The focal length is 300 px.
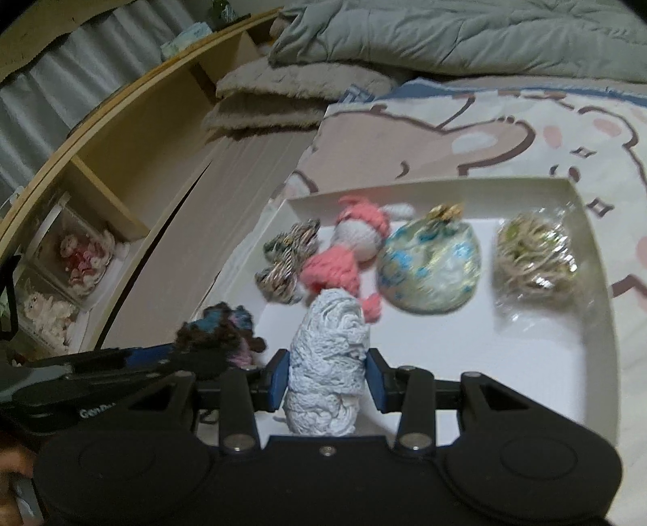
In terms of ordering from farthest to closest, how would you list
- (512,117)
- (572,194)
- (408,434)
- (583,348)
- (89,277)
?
1. (89,277)
2. (512,117)
3. (572,194)
4. (583,348)
5. (408,434)

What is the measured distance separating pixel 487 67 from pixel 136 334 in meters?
0.828

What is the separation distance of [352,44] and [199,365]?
0.631 meters

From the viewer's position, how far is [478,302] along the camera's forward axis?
0.220m

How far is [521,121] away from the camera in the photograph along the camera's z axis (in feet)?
1.023

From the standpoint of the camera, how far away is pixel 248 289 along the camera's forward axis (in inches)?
12.03

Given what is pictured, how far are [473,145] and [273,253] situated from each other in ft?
0.951

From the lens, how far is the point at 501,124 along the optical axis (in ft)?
1.074

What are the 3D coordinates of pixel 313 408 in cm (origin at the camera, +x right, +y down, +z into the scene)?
(-0.7, 5.3, 11.9)

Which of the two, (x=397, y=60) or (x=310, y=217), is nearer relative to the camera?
(x=310, y=217)

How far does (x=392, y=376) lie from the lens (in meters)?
0.101

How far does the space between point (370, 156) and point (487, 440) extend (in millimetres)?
419

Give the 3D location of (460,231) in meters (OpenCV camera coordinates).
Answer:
(0.109, -0.042, 0.234)

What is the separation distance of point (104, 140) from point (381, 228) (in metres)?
0.808

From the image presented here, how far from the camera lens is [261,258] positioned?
32.0 centimetres

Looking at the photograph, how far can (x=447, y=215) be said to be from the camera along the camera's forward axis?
248 millimetres

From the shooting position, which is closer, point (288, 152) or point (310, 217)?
point (310, 217)

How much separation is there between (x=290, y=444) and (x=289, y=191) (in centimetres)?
37.8

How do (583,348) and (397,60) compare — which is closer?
(583,348)

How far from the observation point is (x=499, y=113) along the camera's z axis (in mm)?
338

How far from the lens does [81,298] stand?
0.499 meters

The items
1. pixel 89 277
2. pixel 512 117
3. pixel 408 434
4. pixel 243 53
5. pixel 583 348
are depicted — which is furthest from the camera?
pixel 243 53

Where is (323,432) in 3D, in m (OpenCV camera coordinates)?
(-0.003, 0.064, 0.116)
